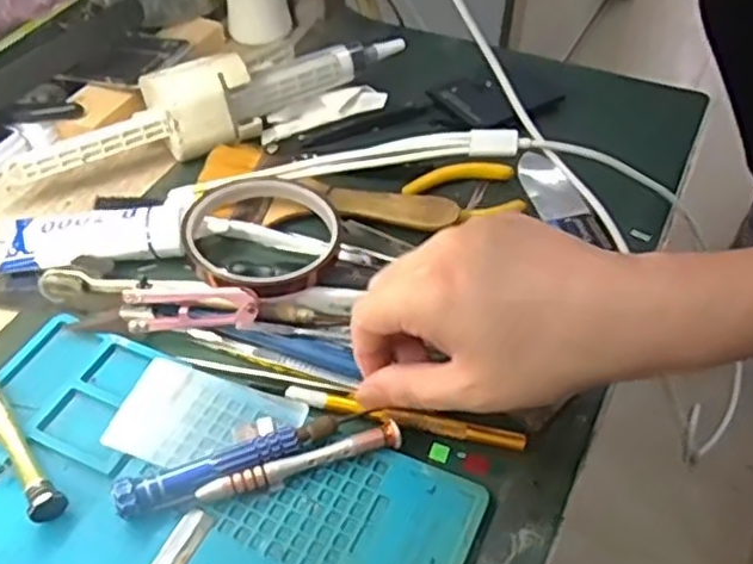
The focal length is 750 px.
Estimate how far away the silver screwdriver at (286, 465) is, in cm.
33.7
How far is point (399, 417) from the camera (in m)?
0.351
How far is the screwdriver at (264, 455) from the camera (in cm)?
33.7
